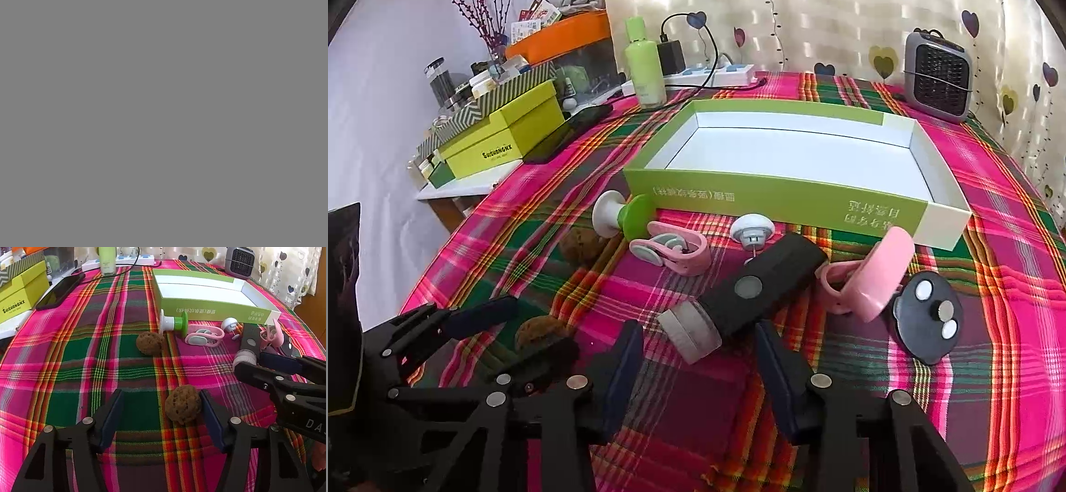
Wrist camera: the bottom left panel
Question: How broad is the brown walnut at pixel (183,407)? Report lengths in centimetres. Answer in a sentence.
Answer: In reality, the brown walnut at pixel (183,407) is 2.9 cm wide.

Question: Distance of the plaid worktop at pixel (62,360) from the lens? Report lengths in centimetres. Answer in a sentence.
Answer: Relative to the camera, the plaid worktop at pixel (62,360) sits at a depth of 14.5 cm.

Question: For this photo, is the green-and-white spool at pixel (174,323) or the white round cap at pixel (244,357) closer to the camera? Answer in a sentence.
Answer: Measured from the camera, the closer of the green-and-white spool at pixel (174,323) and the white round cap at pixel (244,357) is the white round cap.

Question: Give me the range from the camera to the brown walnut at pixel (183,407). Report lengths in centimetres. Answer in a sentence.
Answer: The z-distance from the camera to the brown walnut at pixel (183,407) is 10.1 cm.

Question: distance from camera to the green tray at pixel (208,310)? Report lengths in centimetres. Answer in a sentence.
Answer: From where the picture was taken, the green tray at pixel (208,310) is about 19.3 cm away.

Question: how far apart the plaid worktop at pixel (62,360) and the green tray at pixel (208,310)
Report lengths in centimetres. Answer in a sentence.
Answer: The distance of the plaid worktop at pixel (62,360) from the green tray at pixel (208,310) is about 20.4 cm.

